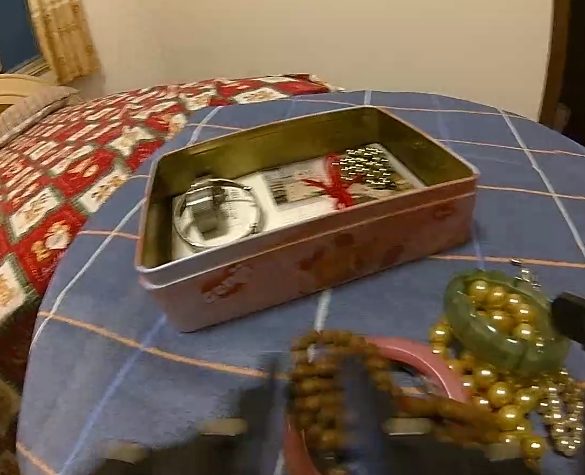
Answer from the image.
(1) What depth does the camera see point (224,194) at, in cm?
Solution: 27.1 cm
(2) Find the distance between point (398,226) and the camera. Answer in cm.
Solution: 17.0 cm
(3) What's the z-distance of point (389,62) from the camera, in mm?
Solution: 1247 mm
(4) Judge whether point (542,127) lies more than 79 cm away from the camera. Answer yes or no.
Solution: No
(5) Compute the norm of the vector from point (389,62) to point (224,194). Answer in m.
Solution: 1.302 m
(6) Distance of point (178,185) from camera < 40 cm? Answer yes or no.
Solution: Yes
